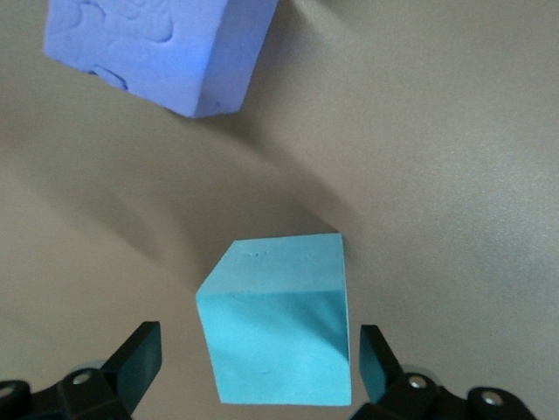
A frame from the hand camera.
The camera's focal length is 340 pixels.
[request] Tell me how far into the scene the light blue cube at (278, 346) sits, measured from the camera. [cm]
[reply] 14.1 cm
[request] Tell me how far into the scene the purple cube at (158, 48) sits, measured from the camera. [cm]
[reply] 11.0 cm
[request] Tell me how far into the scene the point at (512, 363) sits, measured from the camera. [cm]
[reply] 19.4 cm
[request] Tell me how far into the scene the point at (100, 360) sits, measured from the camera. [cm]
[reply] 23.9 cm
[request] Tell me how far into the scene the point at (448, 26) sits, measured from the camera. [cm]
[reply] 14.6 cm
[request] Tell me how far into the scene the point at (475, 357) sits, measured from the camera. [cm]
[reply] 19.6 cm
